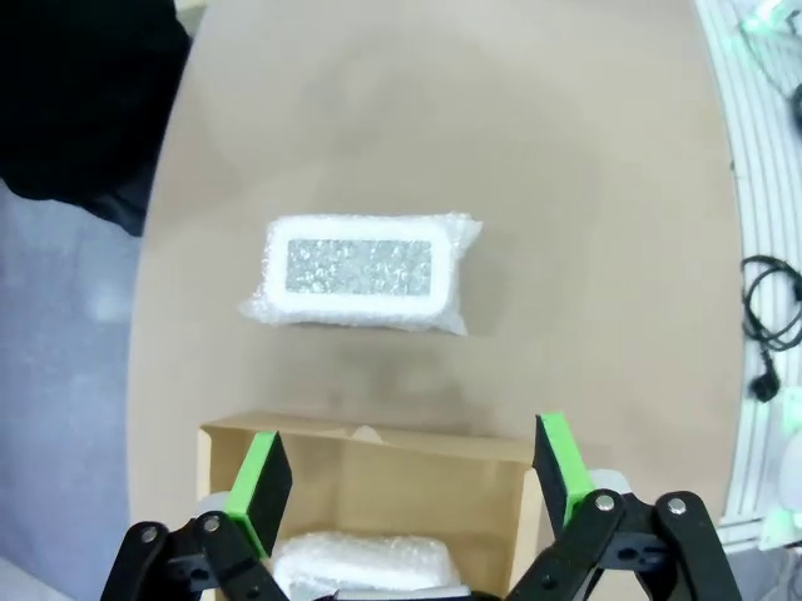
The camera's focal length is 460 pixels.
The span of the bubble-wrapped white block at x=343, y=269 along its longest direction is 5.8 inches.
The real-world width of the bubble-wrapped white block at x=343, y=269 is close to 3.2 inches.
